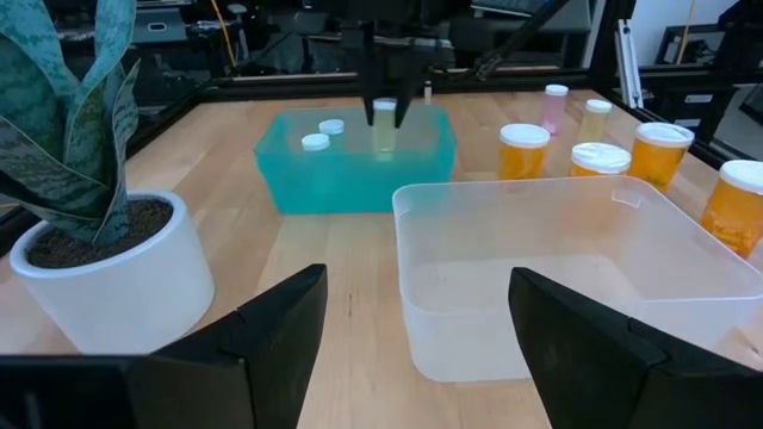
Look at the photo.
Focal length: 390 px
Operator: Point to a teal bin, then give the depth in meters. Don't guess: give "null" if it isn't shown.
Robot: x=358, y=185, 0.371 metres
